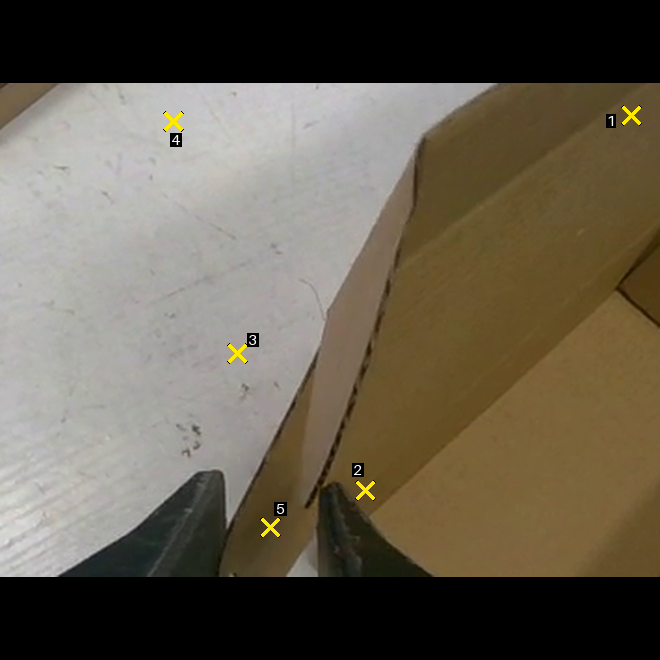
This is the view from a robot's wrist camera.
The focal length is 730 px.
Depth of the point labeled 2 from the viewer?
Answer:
About 8.7 inches from the camera.
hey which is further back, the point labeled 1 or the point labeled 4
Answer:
It's the point labeled 4.
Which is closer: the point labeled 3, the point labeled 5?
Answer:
It's the point labeled 5.
